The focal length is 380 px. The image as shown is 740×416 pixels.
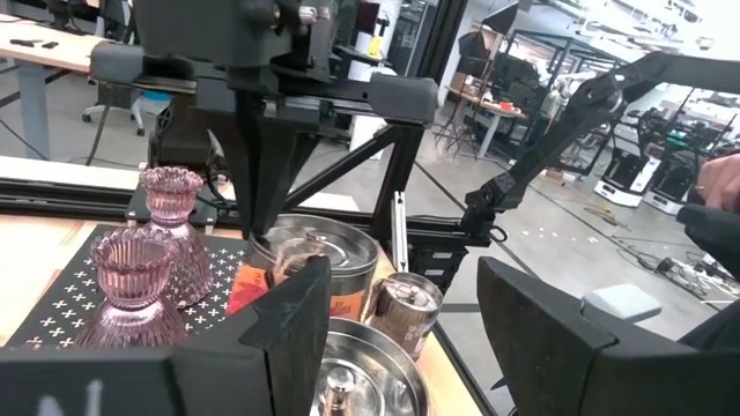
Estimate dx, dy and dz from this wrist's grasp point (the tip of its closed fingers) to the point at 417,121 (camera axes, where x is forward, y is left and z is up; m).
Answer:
(0.072, -0.012, 0.063)

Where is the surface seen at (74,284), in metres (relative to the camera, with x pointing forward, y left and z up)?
(0.263, 0.212, -0.052)

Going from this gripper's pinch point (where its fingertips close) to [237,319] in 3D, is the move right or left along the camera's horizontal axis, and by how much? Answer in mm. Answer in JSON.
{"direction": "left", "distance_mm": 35}

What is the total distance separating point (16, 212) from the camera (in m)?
0.51

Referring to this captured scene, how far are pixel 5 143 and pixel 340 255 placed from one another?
2702mm

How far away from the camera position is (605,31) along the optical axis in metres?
4.56

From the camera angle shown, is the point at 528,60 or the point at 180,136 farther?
the point at 528,60

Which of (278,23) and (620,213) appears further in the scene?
(620,213)

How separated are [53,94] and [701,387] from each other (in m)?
4.07

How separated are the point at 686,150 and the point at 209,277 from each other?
5670 mm

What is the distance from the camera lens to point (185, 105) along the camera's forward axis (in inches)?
19.66

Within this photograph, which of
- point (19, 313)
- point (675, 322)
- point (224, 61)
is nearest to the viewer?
point (224, 61)

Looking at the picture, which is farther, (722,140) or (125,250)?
(722,140)

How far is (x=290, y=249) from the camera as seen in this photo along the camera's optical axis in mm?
219

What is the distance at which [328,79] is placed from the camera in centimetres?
19.8

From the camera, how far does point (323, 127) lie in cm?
19.9

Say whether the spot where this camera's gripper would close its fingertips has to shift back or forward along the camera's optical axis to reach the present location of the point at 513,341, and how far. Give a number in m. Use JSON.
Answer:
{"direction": "back", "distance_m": 0.026}

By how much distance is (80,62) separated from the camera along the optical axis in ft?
4.86

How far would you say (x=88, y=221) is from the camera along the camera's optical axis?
534 mm

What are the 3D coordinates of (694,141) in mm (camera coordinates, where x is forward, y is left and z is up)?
(4351, -3774, 828)

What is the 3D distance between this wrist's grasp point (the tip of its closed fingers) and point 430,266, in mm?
706

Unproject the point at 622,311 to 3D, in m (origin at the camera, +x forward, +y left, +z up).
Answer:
(0.811, -0.546, -0.218)

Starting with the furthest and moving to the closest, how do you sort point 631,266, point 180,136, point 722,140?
point 722,140 → point 631,266 → point 180,136

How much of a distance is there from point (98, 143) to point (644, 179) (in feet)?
18.40

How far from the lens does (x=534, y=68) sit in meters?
4.47

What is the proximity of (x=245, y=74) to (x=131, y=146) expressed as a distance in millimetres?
2981

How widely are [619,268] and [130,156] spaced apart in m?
3.83
